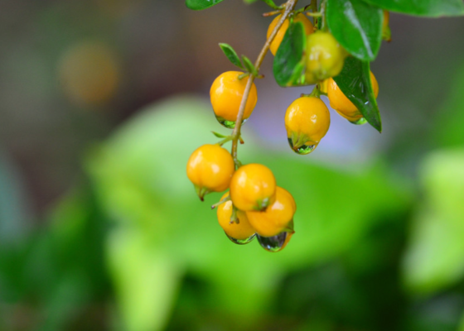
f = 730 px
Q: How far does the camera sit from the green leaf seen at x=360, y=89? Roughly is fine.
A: around 14 centimetres
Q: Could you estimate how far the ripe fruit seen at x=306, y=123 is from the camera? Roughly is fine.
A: around 14 centimetres
